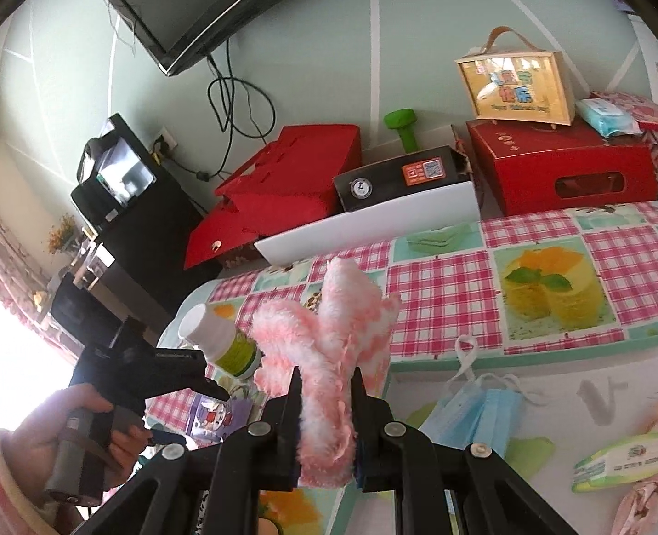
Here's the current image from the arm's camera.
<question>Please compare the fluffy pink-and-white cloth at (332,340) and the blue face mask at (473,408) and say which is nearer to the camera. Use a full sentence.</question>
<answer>Of the two, the fluffy pink-and-white cloth at (332,340) and the blue face mask at (473,408), the one nearest the camera is the fluffy pink-and-white cloth.</answer>
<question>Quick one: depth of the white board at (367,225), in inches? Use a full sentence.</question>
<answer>The white board at (367,225) lies at roughly 16.9 inches from the camera.</answer>
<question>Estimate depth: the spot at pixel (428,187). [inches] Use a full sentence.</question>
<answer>Looking through the camera, the spot at pixel (428,187) is about 14.7 inches away.</answer>
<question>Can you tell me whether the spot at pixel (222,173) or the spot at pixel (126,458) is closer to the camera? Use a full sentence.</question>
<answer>Checking the spot at pixel (222,173) against the spot at pixel (126,458), the one with less depth is the spot at pixel (126,458).</answer>
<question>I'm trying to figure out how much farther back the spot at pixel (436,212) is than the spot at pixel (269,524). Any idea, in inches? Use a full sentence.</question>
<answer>The depth of the spot at pixel (436,212) exceeds that of the spot at pixel (269,524) by 8.6 inches.</answer>
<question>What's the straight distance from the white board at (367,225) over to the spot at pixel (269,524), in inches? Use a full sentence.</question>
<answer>The actual distance between the white board at (367,225) and the spot at pixel (269,524) is close to 15.8 inches.</answer>
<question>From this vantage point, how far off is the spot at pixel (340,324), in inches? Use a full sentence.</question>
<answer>Seen from the camera, the spot at pixel (340,324) lies at a depth of 4.6 inches.</answer>
